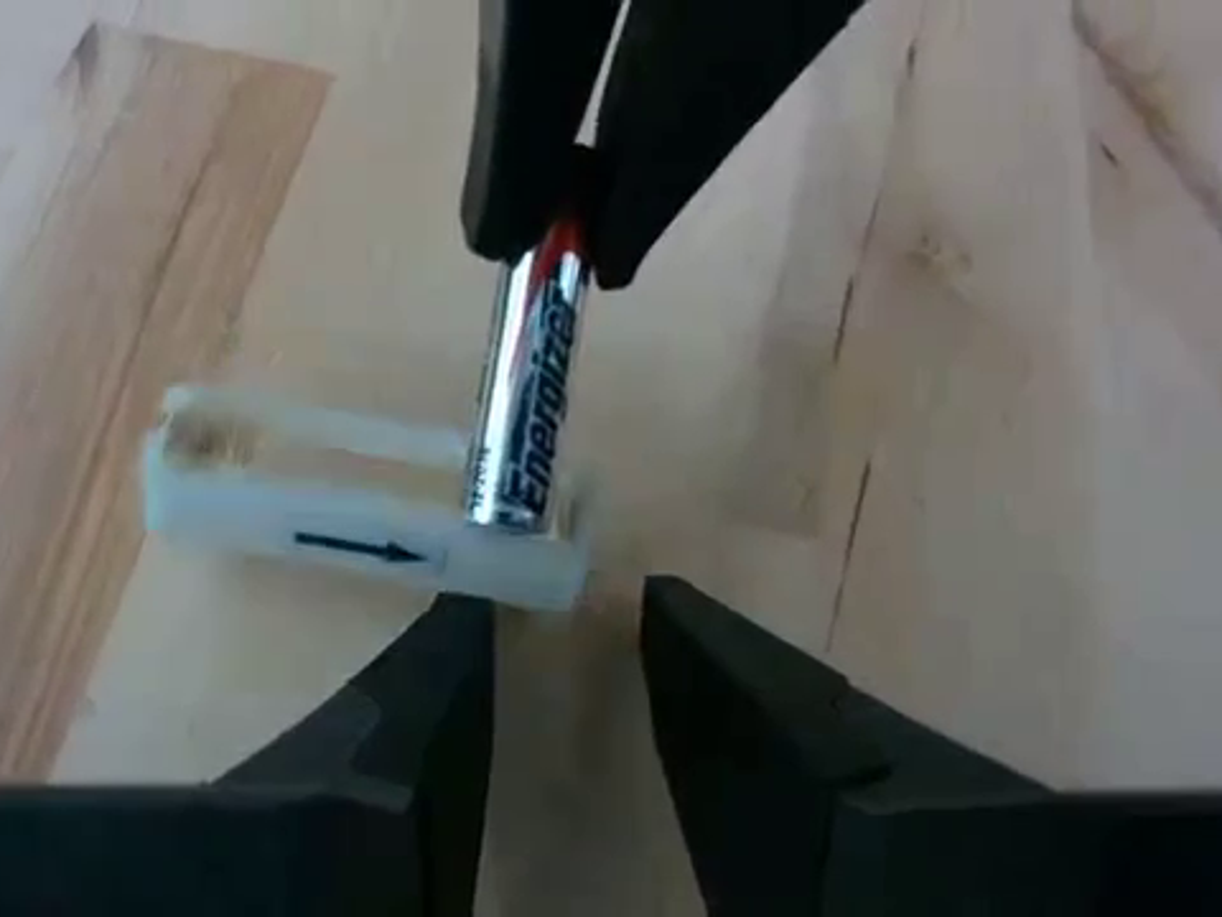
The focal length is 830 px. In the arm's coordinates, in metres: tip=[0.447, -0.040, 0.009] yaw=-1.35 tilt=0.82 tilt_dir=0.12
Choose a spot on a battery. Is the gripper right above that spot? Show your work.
Battery: pixel (528, 383)
Spot straight below the gripper: (568, 615)
Offset right in the picture ≈ -0.010 m
Offset up in the picture ≈ 0.016 m
Picture right, in the arm's axes = (cos(yaw), sin(yaw)) = (cos(-1.35), sin(-1.35)) = (0.219, -0.976)
Picture up, in the arm's axes = (-sin(yaw), cos(yaw)) = (0.976, 0.219)
Move = offset right × picture right + offset up × picture up = -0.010 × (0.219, -0.976) + 0.016 × (0.976, 0.219) = (0.013, 0.013) m
Goal = tip + move = (0.447, -0.040) + (0.013, 0.013) = (0.460, -0.027) m
Distance to move = √(0.013² + 0.013²) = 0.018 m
Lined up (within 0.02 m)? 0.018 < 0.02, so yes
